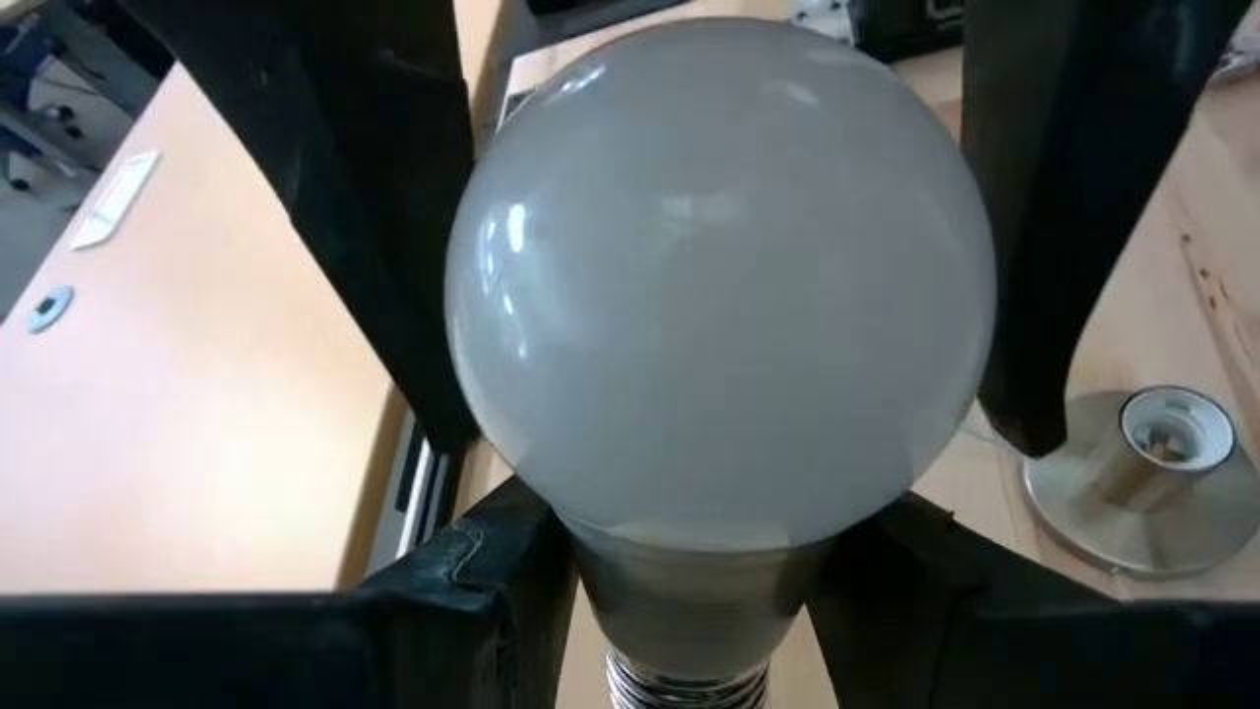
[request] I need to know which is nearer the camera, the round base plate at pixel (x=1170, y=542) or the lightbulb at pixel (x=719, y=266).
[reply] lightbulb
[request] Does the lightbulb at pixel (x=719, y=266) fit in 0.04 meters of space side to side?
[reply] No.
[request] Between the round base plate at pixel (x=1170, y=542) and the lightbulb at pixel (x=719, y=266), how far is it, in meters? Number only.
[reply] 0.381
